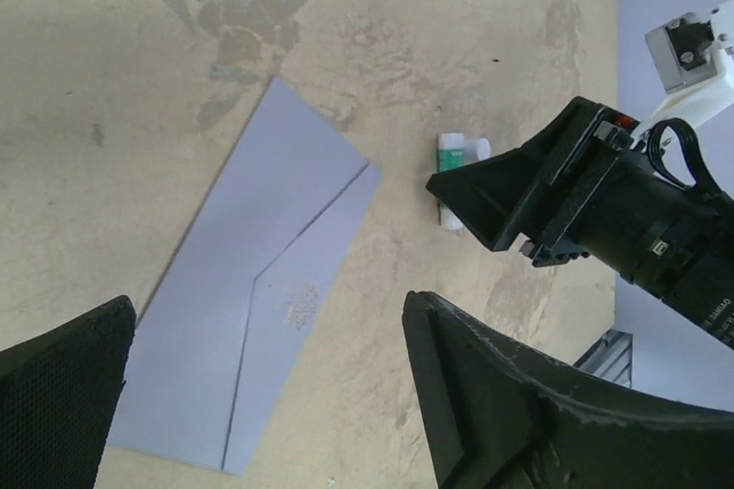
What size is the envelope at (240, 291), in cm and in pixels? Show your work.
Actual size ≈ 22.1 cm
Edges: (163, 456), (322, 119)
Size in pixels = √((322 − 163)² + (456 − 119)²) = 373 px
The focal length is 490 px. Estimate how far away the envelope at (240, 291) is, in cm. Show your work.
Depth = focal length × actual size / size in pixels = 490 × 22.1 / 373 = 29.0 cm
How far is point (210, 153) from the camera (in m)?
0.270
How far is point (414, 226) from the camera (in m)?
0.387
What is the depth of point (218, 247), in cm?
28.0
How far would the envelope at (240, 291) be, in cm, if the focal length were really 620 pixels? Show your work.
Depth = focal length × actual size / size in pixels = 620 × 22.1 / 373 = 36.7 cm
